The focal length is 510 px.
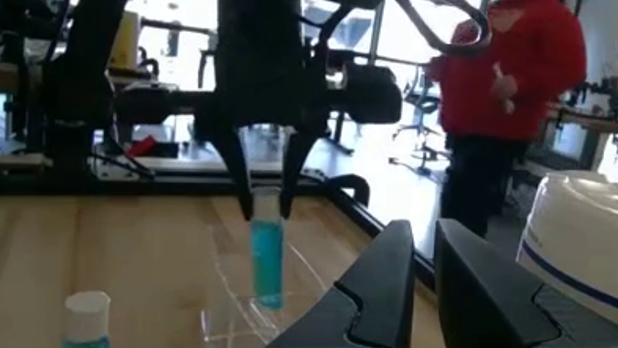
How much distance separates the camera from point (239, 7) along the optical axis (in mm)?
317

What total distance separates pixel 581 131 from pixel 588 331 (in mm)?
3729

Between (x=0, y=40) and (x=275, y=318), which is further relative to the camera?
(x=0, y=40)

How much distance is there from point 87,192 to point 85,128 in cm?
8.5

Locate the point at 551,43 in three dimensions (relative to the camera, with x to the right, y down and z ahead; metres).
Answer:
(0.945, -0.510, 1.867)

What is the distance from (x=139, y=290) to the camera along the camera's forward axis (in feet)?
1.666

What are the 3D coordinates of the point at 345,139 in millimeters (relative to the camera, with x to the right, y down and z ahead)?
(370, -338, 4975)

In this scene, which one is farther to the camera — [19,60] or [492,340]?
[19,60]

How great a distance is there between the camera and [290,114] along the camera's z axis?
31.3cm

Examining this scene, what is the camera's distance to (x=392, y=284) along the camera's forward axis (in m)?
0.075

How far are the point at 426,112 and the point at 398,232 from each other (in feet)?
17.234

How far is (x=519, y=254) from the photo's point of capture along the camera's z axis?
232 mm

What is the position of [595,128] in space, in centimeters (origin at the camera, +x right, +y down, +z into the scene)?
(182.3, -28.9, 302.3)

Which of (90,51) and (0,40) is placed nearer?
(90,51)

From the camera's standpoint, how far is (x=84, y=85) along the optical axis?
64.9cm

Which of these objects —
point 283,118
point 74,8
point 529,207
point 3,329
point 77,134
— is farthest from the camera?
point 529,207

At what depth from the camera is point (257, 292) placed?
40.2cm

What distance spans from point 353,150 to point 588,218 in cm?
449.9

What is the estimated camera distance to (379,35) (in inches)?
205.86

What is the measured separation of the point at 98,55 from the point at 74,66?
0.029 m

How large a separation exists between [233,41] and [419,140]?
4763 millimetres

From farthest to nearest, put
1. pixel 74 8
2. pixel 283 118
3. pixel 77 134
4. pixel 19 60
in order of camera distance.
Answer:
pixel 19 60 > pixel 77 134 > pixel 74 8 > pixel 283 118

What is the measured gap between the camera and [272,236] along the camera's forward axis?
1.262ft
